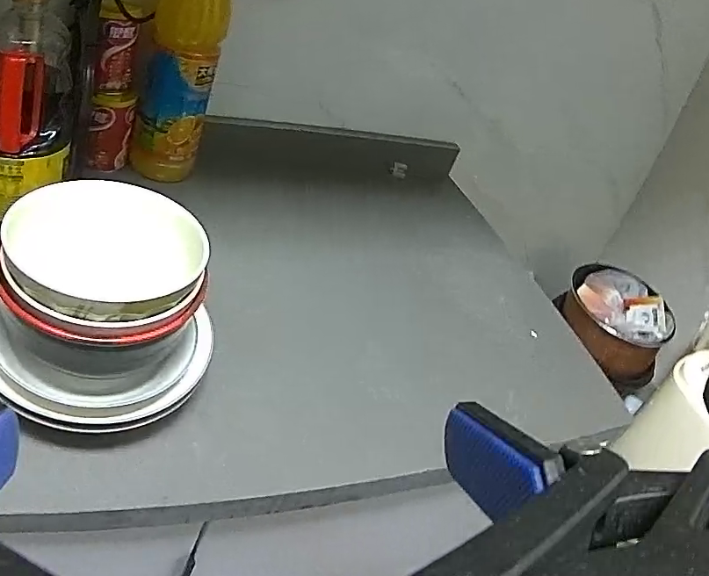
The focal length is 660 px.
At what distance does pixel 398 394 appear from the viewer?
59.8cm

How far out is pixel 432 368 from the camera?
2.100ft

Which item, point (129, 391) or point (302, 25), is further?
point (302, 25)

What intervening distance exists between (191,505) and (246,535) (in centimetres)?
10.9

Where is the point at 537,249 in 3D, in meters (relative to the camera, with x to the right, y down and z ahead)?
(0.360, -0.070, 1.250)

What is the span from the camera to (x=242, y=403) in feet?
1.725

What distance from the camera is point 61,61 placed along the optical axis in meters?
0.496

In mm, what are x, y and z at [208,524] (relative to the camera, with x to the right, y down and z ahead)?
(-112, 194, 500)

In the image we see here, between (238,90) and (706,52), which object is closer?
(238,90)

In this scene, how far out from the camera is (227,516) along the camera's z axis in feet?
1.544

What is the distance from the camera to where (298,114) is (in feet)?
2.736

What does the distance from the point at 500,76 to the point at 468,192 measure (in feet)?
0.687

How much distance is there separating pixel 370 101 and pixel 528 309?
0.344m

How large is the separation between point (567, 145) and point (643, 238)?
325mm

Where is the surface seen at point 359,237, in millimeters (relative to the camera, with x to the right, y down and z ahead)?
(6, -59, 773)

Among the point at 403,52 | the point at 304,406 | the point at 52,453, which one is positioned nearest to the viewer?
the point at 52,453

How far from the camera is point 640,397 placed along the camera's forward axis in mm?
1109

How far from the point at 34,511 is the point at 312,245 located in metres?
0.429

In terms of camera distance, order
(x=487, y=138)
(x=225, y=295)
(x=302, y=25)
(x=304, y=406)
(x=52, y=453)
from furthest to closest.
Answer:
(x=487, y=138)
(x=302, y=25)
(x=225, y=295)
(x=304, y=406)
(x=52, y=453)

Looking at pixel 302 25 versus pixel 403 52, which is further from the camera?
pixel 403 52

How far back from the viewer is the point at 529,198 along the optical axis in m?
1.139

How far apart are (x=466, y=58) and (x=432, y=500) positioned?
0.592m

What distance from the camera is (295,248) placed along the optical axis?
713 millimetres
